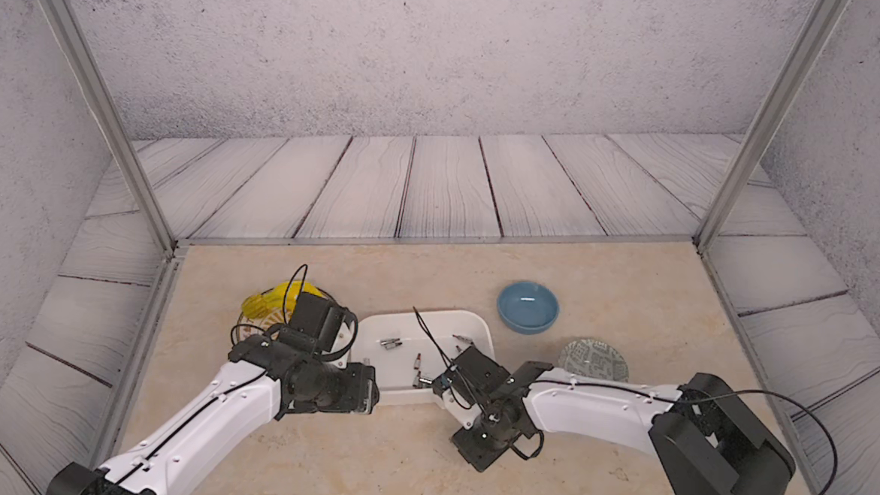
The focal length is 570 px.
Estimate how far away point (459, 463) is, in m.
0.91
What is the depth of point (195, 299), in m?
1.14
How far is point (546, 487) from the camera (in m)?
0.89
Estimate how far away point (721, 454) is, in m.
0.52
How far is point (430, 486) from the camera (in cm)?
89.1
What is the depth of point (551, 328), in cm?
106.2
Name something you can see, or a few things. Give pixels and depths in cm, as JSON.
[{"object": "blue bowl", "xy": [530, 309], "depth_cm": 109.2}]
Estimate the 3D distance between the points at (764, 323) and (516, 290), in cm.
47.4
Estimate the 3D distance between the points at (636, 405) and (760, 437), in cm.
10.5
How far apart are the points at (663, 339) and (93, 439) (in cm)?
104.5
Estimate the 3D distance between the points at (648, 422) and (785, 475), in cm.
12.6
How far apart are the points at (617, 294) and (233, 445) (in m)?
0.86
